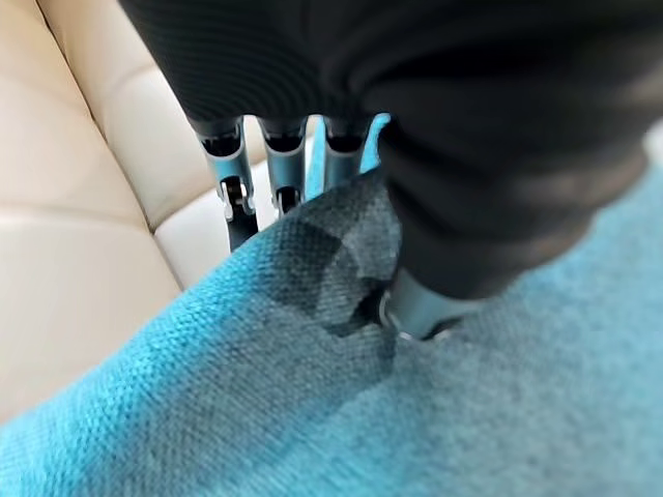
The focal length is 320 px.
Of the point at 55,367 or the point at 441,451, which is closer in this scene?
the point at 441,451

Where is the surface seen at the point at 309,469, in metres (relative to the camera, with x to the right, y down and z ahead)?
(-0.009, 0.058, 0.095)

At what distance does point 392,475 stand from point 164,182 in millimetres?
442

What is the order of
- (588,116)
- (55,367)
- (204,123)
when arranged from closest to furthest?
(588,116)
(204,123)
(55,367)

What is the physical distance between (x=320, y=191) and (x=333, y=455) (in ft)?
0.398

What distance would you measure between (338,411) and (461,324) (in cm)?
5.0

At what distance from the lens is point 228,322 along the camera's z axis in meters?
0.093

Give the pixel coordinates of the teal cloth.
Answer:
[312, 413]

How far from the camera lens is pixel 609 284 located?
118 millimetres

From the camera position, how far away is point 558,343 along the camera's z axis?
112mm

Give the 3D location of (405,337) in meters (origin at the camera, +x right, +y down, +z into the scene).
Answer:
(0.022, 0.023, 0.107)

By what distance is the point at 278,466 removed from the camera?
0.303 ft

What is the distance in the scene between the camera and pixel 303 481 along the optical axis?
93mm

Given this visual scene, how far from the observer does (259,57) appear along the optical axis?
6.2cm

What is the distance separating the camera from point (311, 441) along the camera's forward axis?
0.096 meters

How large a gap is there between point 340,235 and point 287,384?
0.049m

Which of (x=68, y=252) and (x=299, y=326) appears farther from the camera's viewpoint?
(x=68, y=252)

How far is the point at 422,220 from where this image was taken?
0.202ft
